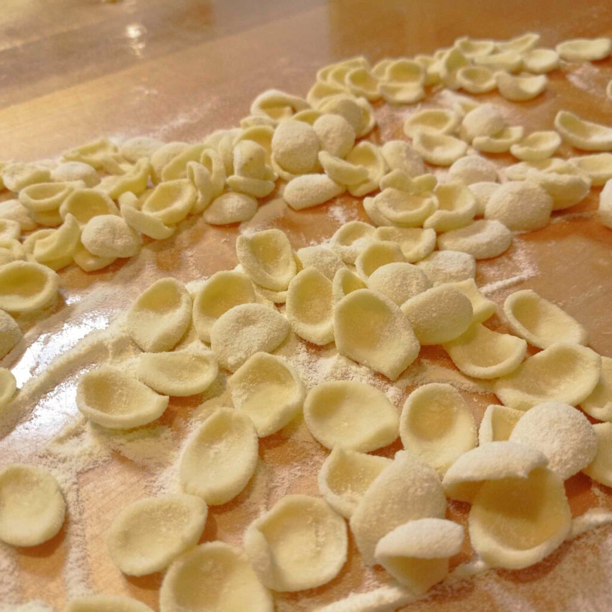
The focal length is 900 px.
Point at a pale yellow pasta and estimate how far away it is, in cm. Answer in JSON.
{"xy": [117, 400], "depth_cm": 22.0}
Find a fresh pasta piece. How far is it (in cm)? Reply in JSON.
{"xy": [397, 502], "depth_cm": 18.9}
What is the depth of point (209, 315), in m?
0.24
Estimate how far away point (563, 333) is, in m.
0.23
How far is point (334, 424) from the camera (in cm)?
21.4
